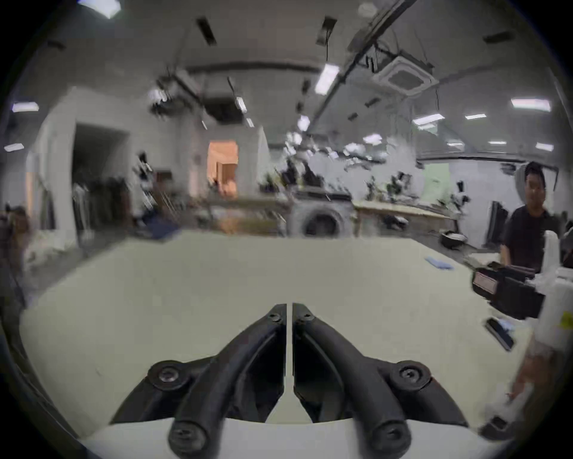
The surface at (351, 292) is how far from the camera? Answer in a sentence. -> The range from the camera to the surface at (351, 292) is 0.503 m.
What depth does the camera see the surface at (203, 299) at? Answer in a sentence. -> The camera sees the surface at (203, 299) at a depth of 0.427 m.
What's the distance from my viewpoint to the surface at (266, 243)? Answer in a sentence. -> The camera is separated from the surface at (266, 243) by 0.983 m.
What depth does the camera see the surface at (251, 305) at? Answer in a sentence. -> The range from the camera to the surface at (251, 305) is 0.429 m.
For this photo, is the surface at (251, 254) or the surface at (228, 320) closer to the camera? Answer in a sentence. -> Out of the surface at (251, 254) and the surface at (228, 320), closest to the camera is the surface at (228, 320).
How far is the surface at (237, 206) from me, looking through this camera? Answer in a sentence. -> As far as I can tell, the surface at (237, 206) is 1.573 m from the camera.
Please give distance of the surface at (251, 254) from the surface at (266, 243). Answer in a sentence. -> Going straight from the surface at (251, 254) to the surface at (266, 243) covers 0.198 m.
